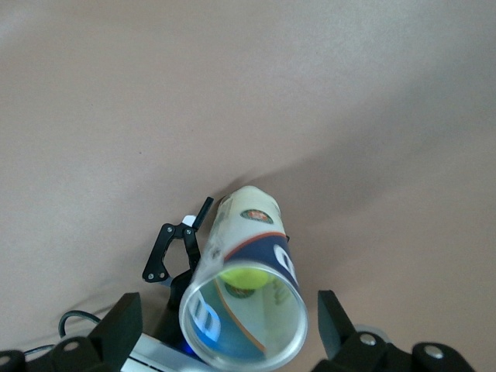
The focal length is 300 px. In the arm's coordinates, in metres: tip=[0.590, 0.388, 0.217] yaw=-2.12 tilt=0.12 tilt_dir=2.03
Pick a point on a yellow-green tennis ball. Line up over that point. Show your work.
Yellow-green tennis ball: at (246, 278)
Going straight down, the gripper lands at: (234, 275)
Offset right in the image ≈ 0.005 m
Offset up in the image ≈ -0.027 m
Image right, in the arm's axes = (cos(yaw), sin(yaw)) = (cos(-2.12), sin(-2.12)) = (-0.522, -0.853)
Image up, in the arm's axes = (-sin(yaw), cos(yaw)) = (0.853, -0.522)
Move = offset right · image right + offset up · image up = 0.005 · (-0.522, -0.853) + (-0.027) · (0.853, -0.522) = (-0.026, 0.010) m
Goal = tip + move = (0.590, 0.388) + (-0.026, 0.010) = (0.564, 0.398) m
Distance to move = √((-0.026)² + 0.010²) = 0.028 m
Lined up already (within 0.02 m)? 0.028 ≥ 0.02, so no
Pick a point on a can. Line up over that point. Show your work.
Can: at (243, 317)
Going straight down, the gripper lands at: (234, 275)
Offset right in the image ≈ 0.004 m
Offset up in the image ≈ -0.047 m
Image right, in the arm's axes = (cos(yaw), sin(yaw)) = (cos(-2.12), sin(-2.12)) = (-0.522, -0.853)
Image up, in the arm's axes = (-sin(yaw), cos(yaw)) = (0.853, -0.522)
Move = offset right · image right + offset up · image up = 0.004 · (-0.522, -0.853) + (-0.047) · (0.853, -0.522) = (-0.042, 0.021) m
Goal = tip + move = (0.590, 0.388) + (-0.042, 0.021) = (0.548, 0.409) m
Distance to move = √((-0.042)² + 0.021²) = 0.047 m
Lined up already (within 0.02 m)? 0.047 ≥ 0.02, so no
